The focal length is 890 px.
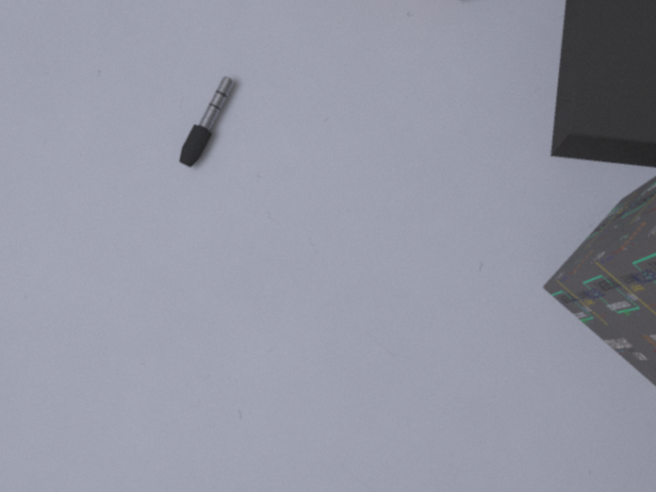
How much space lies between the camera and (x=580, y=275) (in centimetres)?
36.5

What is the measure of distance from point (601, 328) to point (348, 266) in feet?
0.408

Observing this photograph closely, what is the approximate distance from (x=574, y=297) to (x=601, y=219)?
0.190 ft

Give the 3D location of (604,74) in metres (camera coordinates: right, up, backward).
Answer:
(0.126, 0.078, -0.407)

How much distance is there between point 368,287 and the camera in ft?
1.456

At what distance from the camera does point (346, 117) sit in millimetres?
456

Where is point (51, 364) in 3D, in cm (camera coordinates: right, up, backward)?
(-14.0, -6.0, -44.7)

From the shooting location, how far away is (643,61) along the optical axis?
407mm

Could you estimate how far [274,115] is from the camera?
1.504 ft

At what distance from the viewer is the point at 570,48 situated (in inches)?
16.78

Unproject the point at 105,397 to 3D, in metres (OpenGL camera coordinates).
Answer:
(-0.112, -0.076, -0.444)

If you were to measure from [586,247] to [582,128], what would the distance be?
0.054 metres

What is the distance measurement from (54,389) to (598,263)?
0.273 metres

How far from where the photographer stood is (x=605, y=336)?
16.60 inches

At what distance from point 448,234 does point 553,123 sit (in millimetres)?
77

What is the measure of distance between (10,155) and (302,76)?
0.159 metres

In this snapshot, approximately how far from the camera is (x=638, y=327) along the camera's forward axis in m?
0.363

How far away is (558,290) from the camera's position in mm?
418
